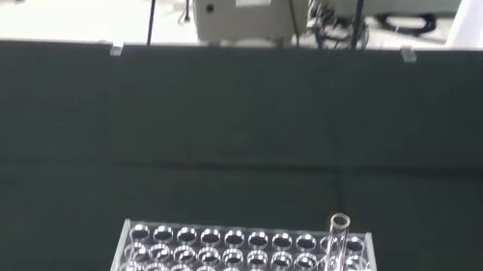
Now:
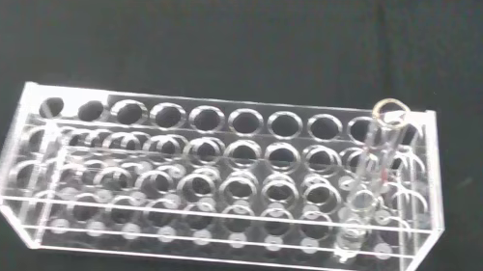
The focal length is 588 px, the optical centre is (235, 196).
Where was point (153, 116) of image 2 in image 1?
[200, 238]
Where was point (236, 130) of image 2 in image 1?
[252, 244]
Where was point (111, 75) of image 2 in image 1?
[163, 222]
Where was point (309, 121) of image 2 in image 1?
[296, 239]
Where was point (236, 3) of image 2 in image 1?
[242, 178]
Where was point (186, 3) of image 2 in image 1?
[210, 179]
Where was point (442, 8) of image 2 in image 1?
[376, 180]
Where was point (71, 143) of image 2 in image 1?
[147, 257]
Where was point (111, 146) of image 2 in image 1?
[172, 258]
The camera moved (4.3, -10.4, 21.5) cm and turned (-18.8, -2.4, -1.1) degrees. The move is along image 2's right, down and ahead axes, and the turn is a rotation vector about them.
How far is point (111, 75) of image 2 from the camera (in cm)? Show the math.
Match in image 1: (163, 222)
Lens distortion: small
Corrected for the turn = (163, 222) rotated by (18.8, 2.4, 1.1) degrees = (187, 23)
Parallax in x = 187 - 111 = 76 px
Pixels from centre = 187 - 235 = -48 px
Depth = (focal length * move right - pixels from centre * move ahead) / parallax = (588 * 4.3 - (-48) * 21.5) / 76 = (2528.4 - (-1032)) / 76 = 3560.4 / 76 = 46.8 cm
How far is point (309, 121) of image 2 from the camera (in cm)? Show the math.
Match in image 1: (296, 239)
Lens distortion: small
Corrected for the turn = (296, 239) rotated by (18.8, 2.4, 1.1) degrees = (325, 44)
Parallax in y = 44 - 121 = -77 px
Pixels from centre = 44 - 196 = -152 px
Depth = (focal length * move down - pixels from centre * move ahead) / parallax = (588 * (-10.4) - (-152) * 21.5) / (-77) = (-6115.2 - (-3268)) / (-77) = -2847.2 / (-77) = 37.0 cm
